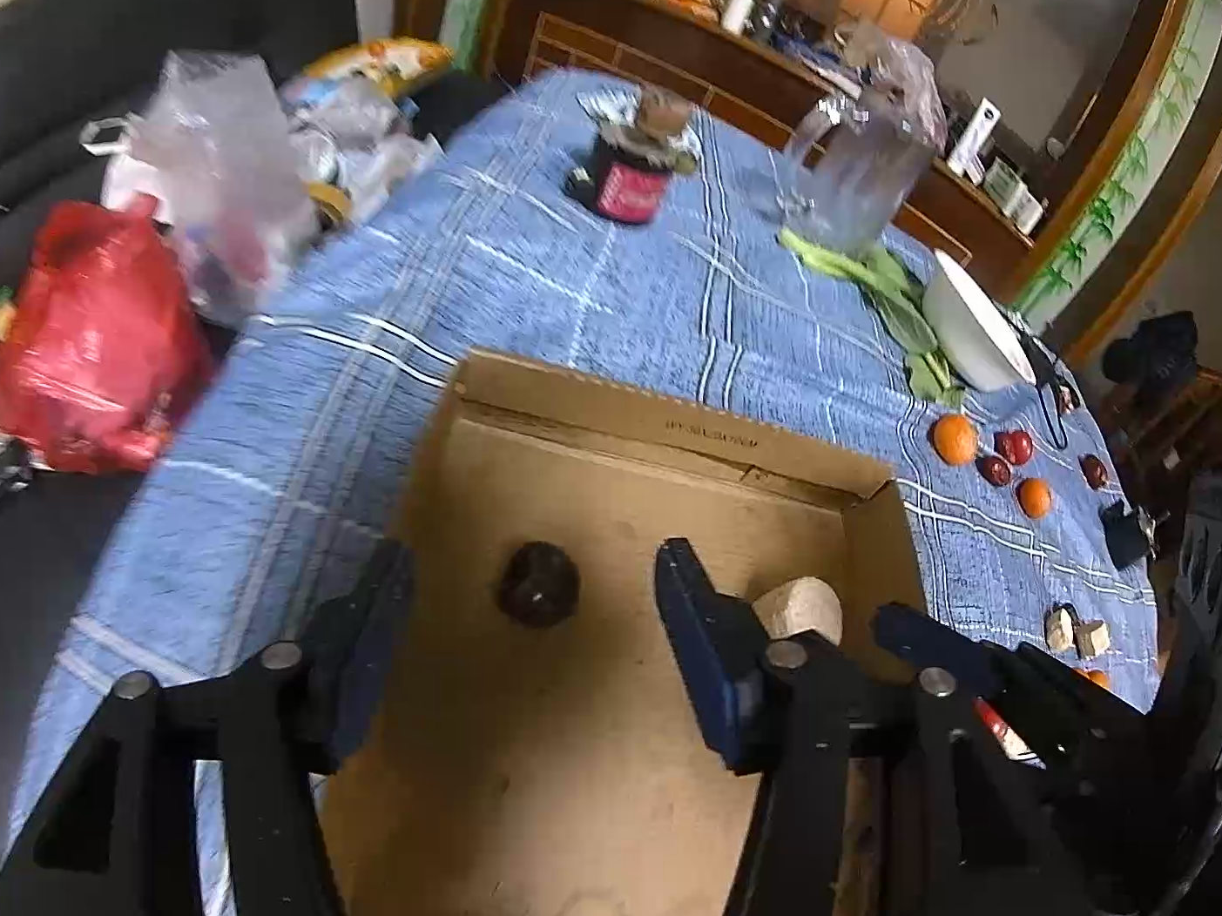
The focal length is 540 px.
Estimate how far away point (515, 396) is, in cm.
19.6
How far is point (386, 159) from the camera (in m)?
0.748
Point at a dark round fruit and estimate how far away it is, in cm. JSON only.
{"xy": [538, 583], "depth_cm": 15.6}
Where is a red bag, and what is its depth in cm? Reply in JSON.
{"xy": [94, 338], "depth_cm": 36.0}
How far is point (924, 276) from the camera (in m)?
0.454
